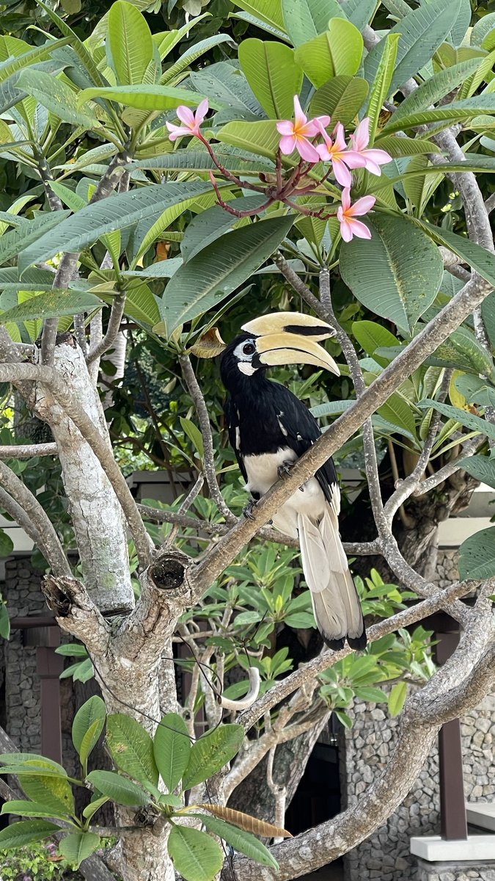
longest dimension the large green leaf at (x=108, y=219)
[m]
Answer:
Around 0.31 metres
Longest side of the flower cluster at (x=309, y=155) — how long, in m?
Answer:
Around 0.29 metres
